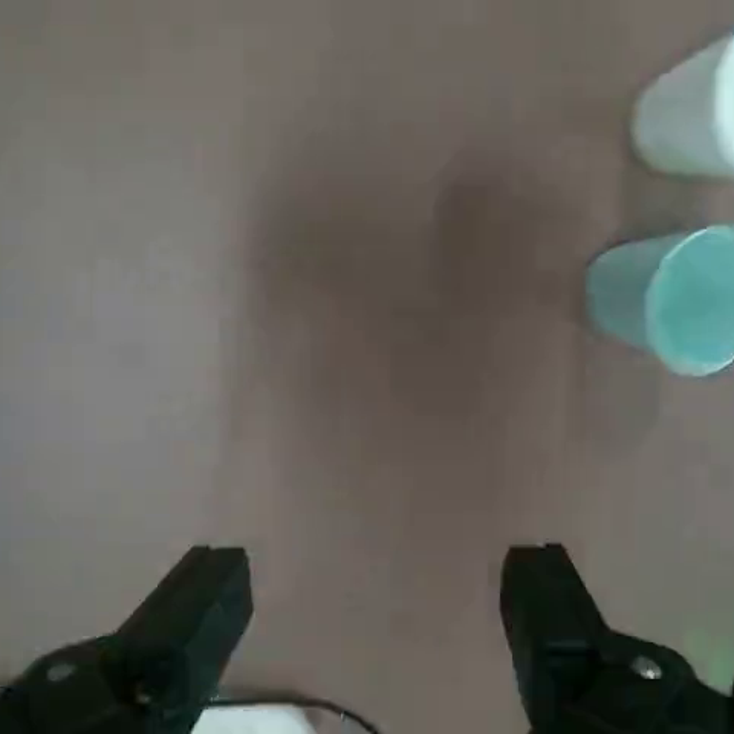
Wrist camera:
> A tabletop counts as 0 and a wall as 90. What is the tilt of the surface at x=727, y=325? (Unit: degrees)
50
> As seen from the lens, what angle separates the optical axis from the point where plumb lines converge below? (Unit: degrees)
16
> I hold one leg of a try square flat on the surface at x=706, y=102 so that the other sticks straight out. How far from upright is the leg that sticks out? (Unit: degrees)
84
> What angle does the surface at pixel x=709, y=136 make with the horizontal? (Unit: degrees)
84
